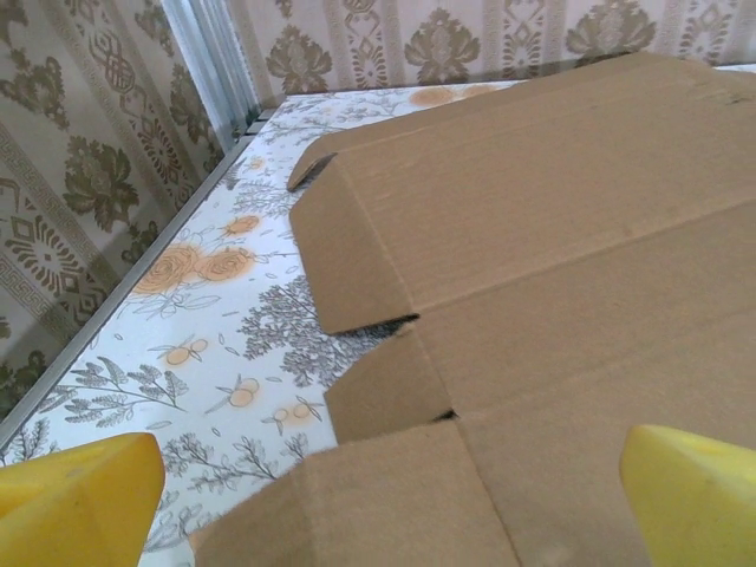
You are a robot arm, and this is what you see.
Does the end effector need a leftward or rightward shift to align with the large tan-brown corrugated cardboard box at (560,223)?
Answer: right
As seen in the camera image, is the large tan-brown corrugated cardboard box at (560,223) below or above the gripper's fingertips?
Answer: above
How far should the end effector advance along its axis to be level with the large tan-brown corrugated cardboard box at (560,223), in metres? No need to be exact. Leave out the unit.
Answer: 0.15
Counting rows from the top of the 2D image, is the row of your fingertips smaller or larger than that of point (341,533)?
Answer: smaller
